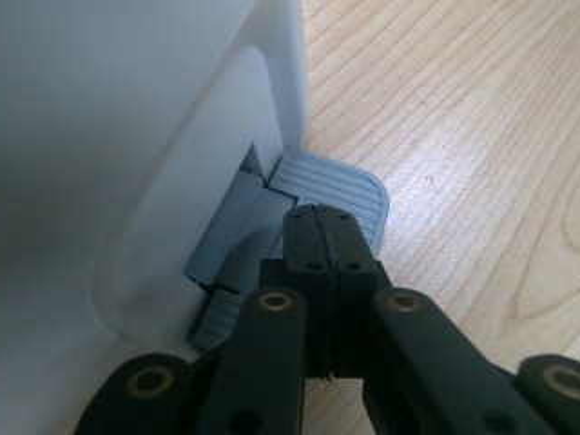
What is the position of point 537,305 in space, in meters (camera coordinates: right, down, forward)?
(0.070, 0.025, 0.113)

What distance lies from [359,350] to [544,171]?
0.095 m

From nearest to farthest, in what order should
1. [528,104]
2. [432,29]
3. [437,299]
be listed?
[437,299]
[528,104]
[432,29]

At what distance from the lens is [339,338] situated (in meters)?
0.078

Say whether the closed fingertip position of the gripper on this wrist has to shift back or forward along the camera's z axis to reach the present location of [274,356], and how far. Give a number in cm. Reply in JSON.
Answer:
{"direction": "back", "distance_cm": 5.7}

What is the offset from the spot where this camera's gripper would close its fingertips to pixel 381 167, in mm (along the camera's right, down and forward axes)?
(26, -25, 23)

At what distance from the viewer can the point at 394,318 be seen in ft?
0.217

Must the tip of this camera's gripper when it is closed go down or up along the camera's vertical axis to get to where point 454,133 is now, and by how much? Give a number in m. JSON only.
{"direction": "up", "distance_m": 0.037}

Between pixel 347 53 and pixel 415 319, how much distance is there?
0.127 metres

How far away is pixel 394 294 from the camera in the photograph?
0.074 meters

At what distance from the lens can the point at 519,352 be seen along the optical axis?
4.26 inches

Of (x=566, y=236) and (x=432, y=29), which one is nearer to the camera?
(x=566, y=236)

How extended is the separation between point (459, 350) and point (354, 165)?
0.088 metres

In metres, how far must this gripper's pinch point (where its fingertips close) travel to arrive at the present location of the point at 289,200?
0.015

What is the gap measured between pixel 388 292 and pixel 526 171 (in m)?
0.087

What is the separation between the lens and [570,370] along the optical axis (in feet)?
0.187

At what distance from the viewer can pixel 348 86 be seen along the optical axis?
0.154 metres

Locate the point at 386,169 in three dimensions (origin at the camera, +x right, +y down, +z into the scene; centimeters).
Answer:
(3.3, -1.6, 13.6)

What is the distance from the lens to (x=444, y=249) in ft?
0.402

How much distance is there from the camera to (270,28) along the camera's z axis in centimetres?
8.2

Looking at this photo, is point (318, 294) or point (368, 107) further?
point (368, 107)

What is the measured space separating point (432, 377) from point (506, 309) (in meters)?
0.073

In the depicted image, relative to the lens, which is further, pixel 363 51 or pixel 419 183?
pixel 363 51

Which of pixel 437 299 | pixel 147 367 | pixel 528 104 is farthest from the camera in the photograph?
pixel 528 104

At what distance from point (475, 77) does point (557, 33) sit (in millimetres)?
37

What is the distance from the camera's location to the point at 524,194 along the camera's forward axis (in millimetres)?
127

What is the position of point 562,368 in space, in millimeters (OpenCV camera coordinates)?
(39, 22, 57)
